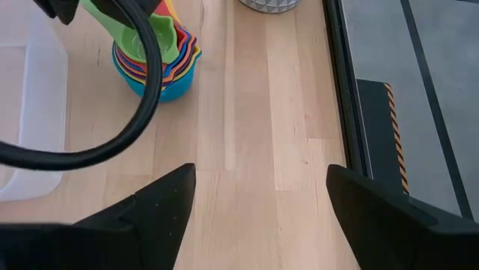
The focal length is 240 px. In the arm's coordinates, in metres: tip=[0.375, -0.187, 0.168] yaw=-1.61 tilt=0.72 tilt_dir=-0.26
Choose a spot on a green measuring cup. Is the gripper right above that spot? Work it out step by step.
Green measuring cup: at (125, 37)
Going straight down, the gripper lands at: (217, 200)
Offset right in the image ≈ -0.104 m
Offset up in the image ≈ 0.146 m
Image right, in the arm's axes = (cos(yaw), sin(yaw)) = (cos(-1.61), sin(-1.61)) = (-0.039, -0.999)
Image up, in the arm's axes = (-sin(yaw), cos(yaw)) = (0.999, -0.039)
Move = offset right × image right + offset up × image up = -0.104 × (-0.039, -0.999) + 0.146 × (0.999, -0.039) = (0.150, 0.098) m
Target = tip + move = (0.375, -0.187) + (0.150, 0.098) = (0.525, -0.089) m
Length of the move = √(0.150² + 0.098²) = 0.179 m
Lined up (within 0.02 m)? 0.179 ≥ 0.02, so no
